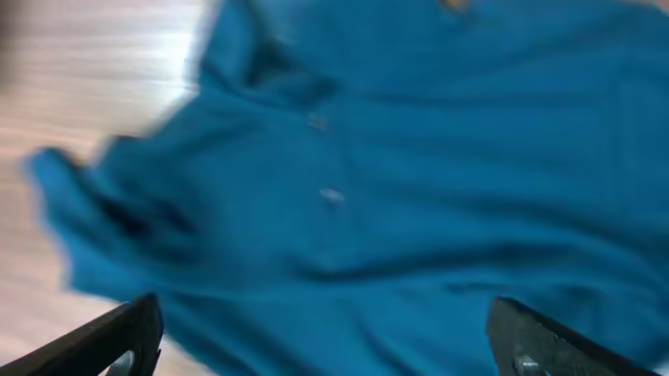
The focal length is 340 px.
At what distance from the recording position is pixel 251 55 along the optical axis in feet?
0.985

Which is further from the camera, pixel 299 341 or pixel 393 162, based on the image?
pixel 299 341

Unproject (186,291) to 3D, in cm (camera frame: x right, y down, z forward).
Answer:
(-15.2, 11.0, 35.4)

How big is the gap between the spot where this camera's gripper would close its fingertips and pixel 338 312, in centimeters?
24.1

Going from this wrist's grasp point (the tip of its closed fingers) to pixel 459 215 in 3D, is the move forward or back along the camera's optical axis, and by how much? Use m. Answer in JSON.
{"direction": "forward", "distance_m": 0.184}

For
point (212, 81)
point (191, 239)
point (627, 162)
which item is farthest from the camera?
point (191, 239)

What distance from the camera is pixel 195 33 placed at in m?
0.311

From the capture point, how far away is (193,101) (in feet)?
1.054

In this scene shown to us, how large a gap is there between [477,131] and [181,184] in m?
0.279

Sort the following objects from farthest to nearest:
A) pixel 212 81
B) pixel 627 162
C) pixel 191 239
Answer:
1. pixel 191 239
2. pixel 212 81
3. pixel 627 162

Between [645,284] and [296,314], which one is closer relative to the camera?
[645,284]

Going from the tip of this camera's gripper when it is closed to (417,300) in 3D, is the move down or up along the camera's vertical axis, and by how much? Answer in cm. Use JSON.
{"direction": "down", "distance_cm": 6.5}

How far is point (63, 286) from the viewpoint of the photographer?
402 millimetres

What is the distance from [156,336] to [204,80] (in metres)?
0.273

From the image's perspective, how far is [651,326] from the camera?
0.256m

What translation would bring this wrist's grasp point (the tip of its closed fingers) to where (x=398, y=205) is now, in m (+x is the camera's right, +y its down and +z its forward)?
(0.058, -0.019, 0.195)

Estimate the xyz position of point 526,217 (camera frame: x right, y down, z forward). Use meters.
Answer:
(0.154, 0.025, 0.266)

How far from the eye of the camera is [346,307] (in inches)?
12.48

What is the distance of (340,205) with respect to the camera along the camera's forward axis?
30.2cm

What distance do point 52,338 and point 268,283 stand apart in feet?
1.030

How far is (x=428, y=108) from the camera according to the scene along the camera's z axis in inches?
10.70

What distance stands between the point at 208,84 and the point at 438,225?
0.243 metres

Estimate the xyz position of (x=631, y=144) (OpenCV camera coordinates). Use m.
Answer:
(0.216, -0.030, 0.242)

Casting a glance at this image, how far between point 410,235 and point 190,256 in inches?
8.76

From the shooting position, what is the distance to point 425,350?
303 millimetres

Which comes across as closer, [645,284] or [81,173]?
[645,284]

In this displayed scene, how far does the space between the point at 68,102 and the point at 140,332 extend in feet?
1.252
